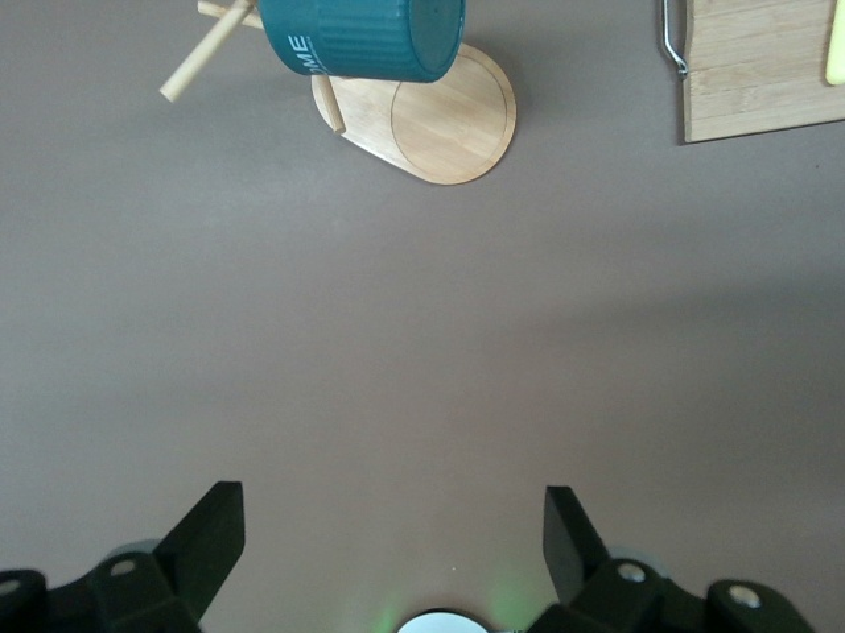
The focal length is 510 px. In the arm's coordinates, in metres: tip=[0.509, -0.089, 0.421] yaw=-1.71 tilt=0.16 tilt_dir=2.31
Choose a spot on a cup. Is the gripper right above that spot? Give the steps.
Cup: at (363, 38)
Spot straight below the gripper: (454, 299)
Gap right in the image ~ -0.036 m
Gap up in the image ~ 0.191 m
Image right, in the arm's axes = (cos(yaw), sin(yaw)) = (cos(-1.71), sin(-1.71)) = (-0.139, -0.990)
Image up, in the arm's axes = (-sin(yaw), cos(yaw)) = (0.990, -0.139)
Move = gap right * image right + gap up * image up = -0.036 * (-0.139, -0.990) + 0.191 * (0.990, -0.139) = (0.194, 0.009) m
Target = tip + move = (0.509, -0.089) + (0.194, 0.009) = (0.703, -0.080) m
Length of the move = sqrt(0.194**2 + 0.009**2) = 0.194 m
Lined up (within 0.02 m)? 0.194 >= 0.02, so no
